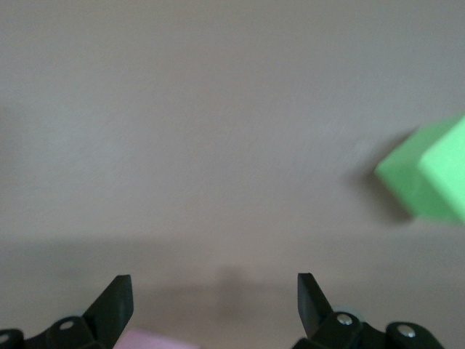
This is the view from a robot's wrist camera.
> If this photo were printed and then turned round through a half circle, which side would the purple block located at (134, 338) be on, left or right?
right
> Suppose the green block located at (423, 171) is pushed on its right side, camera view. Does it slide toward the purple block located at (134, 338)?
yes
